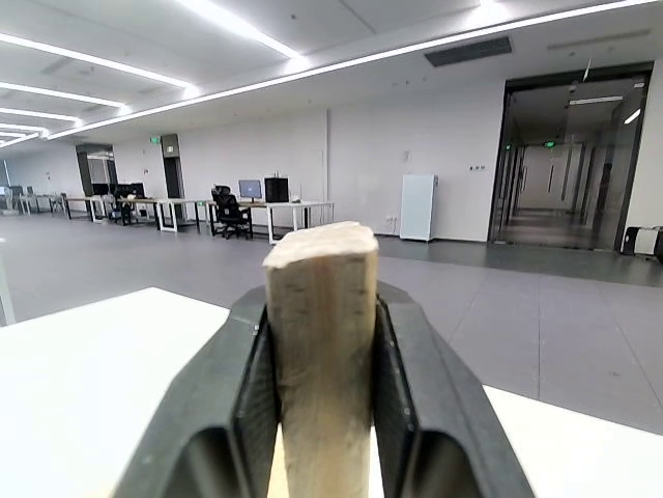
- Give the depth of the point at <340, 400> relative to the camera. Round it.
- 8cm
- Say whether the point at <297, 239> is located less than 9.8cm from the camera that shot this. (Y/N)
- Y
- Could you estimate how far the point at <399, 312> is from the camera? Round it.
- 7cm
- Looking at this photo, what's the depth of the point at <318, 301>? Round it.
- 7cm
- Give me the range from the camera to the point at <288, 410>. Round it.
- 8cm
